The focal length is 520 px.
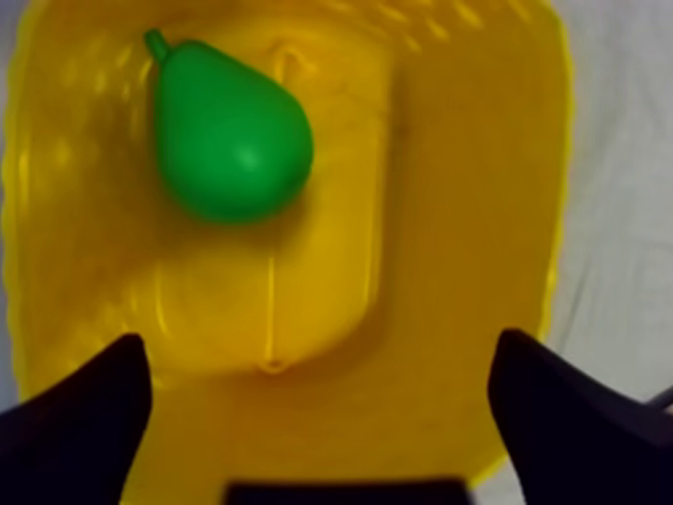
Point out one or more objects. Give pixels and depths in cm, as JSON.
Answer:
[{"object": "pear", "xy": [230, 132], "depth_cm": 18.6}]

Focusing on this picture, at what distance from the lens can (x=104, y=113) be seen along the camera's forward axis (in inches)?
7.10

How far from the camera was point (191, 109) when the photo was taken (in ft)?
0.607

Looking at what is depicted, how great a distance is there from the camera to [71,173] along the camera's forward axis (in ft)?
0.559

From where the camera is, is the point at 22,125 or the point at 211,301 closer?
the point at 22,125

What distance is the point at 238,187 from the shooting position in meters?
0.192

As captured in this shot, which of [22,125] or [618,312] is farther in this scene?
[618,312]

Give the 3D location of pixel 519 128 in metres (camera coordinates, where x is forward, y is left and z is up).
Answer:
(0.183, -0.069, 0.047)

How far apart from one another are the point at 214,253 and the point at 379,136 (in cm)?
10.0

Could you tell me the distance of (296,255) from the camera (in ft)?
0.863

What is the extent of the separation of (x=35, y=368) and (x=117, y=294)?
0.070m

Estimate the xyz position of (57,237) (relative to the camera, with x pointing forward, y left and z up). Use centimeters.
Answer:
(16.8, 10.0, 0.6)

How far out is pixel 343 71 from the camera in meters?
0.240

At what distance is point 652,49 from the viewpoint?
270 millimetres

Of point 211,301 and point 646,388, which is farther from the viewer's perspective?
point 646,388

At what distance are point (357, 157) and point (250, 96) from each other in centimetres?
7.8

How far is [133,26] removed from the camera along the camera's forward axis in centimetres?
17.3

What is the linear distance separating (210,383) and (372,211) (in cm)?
12.3
